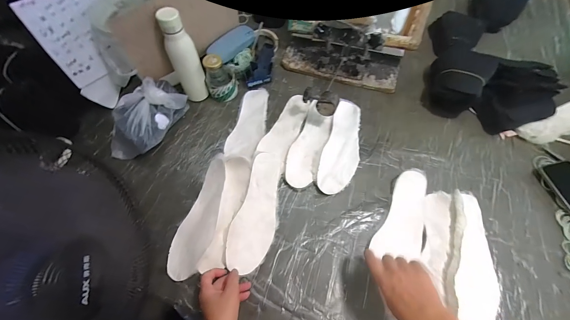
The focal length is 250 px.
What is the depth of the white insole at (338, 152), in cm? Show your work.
Edge pixels: (356, 104), (328, 194)
Physical span ≈ 23.6 cm
Apparent span = √((356 − 328)² + (194 − 104)²) = 94 px
Depth = focal length × physical span / apparent span = 250 × 23.6 / 94 = 62.8 cm
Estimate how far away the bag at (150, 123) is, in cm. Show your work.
Edge pixels: (171, 85), (111, 155)
Physical span ≈ 24.0 cm
Apparent span = √((171 − 111)² + (155 − 85)²) = 92 px
Depth = focal length × physical span / apparent span = 250 × 24.0 / 92 = 65.2 cm
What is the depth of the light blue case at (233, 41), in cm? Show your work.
Edge pixels: (207, 54), (247, 25)
Physical span ≈ 14.4 cm
Apparent span = √((247 − 207)² + (54 − 25)²) = 49 px
Depth = focal length × physical span / apparent span = 250 × 14.4 / 49 = 73.5 cm
